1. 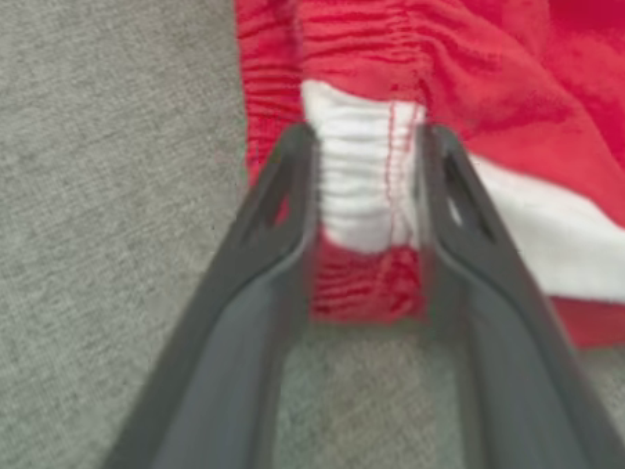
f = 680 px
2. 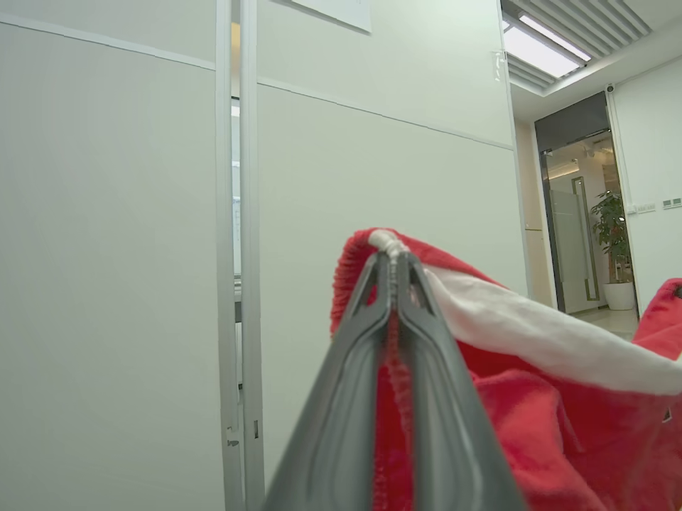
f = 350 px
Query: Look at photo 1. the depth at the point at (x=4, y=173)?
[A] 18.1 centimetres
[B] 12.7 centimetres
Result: B
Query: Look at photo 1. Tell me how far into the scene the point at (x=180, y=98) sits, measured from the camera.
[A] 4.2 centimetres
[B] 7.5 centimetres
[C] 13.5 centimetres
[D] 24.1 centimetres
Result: C
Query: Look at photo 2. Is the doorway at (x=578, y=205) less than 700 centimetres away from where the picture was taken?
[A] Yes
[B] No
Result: A
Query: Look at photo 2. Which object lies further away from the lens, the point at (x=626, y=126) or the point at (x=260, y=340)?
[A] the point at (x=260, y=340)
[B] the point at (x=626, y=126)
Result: B
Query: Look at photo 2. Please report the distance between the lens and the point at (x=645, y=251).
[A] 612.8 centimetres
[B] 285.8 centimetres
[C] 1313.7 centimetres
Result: B
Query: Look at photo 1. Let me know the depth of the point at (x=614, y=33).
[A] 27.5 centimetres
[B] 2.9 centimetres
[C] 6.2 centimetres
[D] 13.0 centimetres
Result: D
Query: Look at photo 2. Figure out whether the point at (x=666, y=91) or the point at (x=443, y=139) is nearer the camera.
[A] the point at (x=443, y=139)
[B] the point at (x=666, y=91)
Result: A
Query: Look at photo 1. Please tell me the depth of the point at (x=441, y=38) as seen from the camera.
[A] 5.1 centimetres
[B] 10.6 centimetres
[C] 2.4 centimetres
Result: B
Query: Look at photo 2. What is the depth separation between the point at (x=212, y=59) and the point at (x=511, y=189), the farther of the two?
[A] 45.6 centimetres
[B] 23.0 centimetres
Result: A
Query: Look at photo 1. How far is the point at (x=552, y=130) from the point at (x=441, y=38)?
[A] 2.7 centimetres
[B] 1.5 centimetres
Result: A
